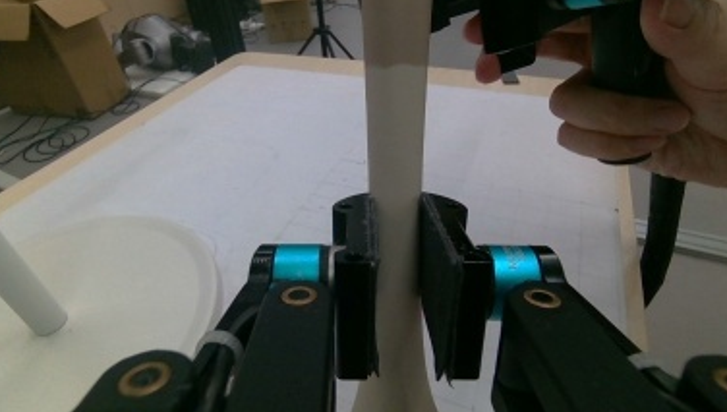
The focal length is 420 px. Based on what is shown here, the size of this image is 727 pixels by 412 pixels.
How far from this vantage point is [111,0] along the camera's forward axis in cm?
238.0

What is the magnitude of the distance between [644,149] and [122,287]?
0.314 metres

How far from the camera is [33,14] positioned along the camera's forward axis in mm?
1638

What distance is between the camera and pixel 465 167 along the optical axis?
0.387m

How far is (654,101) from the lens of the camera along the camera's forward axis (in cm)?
18.0

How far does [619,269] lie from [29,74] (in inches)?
93.45

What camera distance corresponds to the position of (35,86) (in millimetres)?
1886

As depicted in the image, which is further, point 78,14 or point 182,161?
point 78,14

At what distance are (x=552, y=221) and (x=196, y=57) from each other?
7.345 ft

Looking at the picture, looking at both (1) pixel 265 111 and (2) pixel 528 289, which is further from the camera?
(1) pixel 265 111

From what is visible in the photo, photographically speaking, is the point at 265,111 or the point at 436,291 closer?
the point at 436,291

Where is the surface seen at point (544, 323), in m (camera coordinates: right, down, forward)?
(0.028, 0.018, 0.064)

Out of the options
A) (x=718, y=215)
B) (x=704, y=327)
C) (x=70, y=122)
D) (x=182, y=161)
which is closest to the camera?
(x=182, y=161)

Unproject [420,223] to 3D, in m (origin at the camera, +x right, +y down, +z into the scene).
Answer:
(0.012, 0.004, 0.091)

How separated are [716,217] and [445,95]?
4.220ft

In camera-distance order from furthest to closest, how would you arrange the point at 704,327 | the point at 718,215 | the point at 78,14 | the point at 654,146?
the point at 78,14
the point at 718,215
the point at 704,327
the point at 654,146

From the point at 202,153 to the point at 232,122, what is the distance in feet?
0.220

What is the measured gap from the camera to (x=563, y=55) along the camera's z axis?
0.680 ft

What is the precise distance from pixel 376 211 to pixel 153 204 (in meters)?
0.337

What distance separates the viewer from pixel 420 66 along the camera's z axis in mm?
87

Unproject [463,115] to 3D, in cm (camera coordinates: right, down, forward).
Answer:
(11.0, -10.0, 46.6)

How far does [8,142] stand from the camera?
5.936 ft

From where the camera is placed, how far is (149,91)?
2058 millimetres
